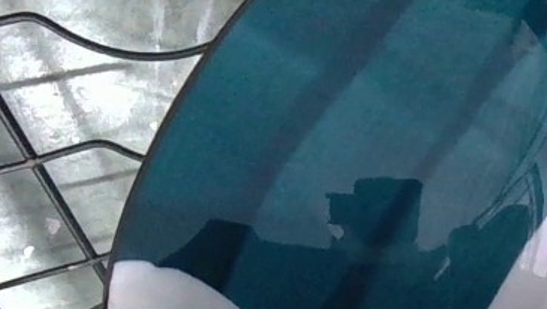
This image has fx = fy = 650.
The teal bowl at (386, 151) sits 85 mm from the camera.
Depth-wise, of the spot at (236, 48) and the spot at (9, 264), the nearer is the spot at (236, 48).
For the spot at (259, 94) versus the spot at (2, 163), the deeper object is the spot at (2, 163).
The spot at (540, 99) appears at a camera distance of 87 mm.
